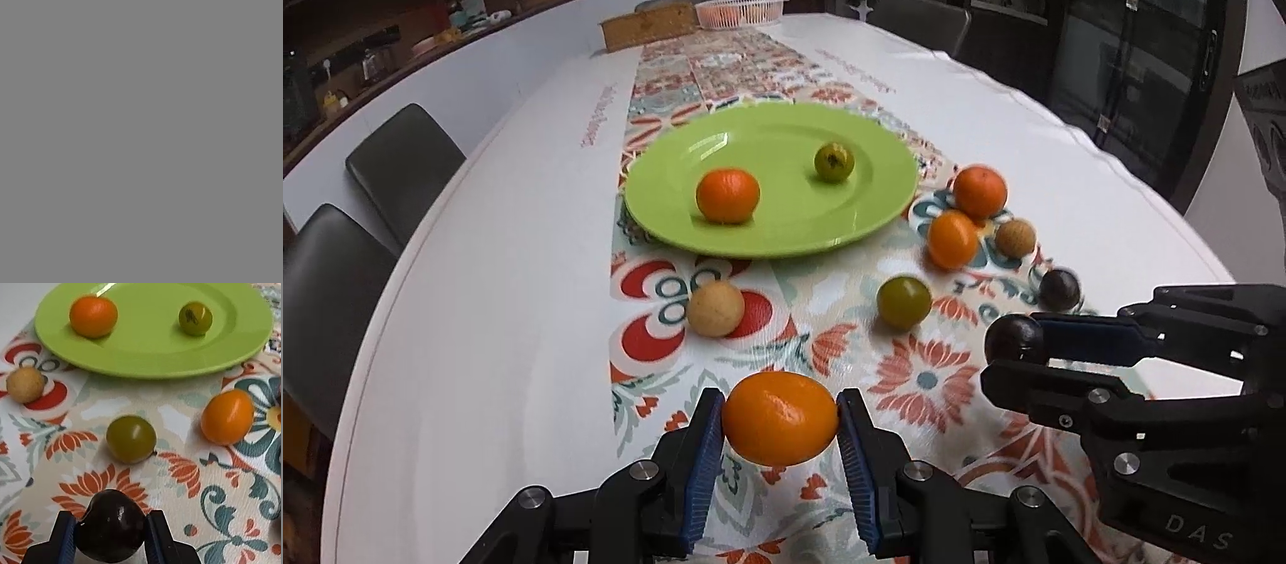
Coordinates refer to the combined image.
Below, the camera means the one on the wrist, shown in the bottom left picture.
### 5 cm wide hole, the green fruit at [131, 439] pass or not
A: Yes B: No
A

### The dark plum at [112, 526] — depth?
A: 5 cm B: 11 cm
B

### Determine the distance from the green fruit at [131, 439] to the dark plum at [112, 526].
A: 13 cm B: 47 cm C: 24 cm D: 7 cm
D

